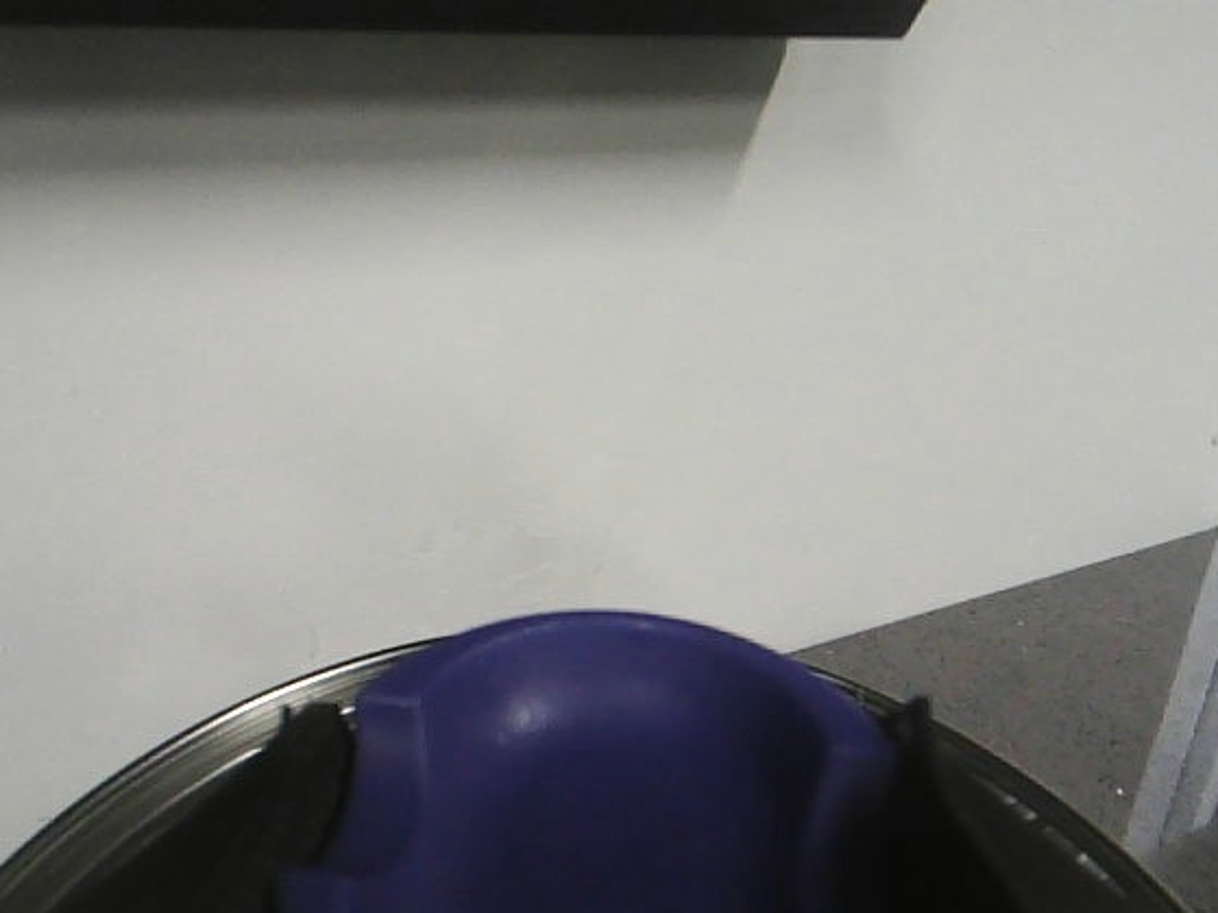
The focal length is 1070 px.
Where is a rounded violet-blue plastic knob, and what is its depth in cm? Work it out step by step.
Pixel: (606, 840)
Endpoints: (336, 829), (879, 829)
Apparent size = 879 - 336 = 543 px
Physical size ~ 5.2 cm
Depth = focal length * physical size / apparent size = 1070 * 5.2 / 543 = 10.2 cm
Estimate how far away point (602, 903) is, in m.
0.110
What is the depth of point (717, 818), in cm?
11.4
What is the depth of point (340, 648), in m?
0.423
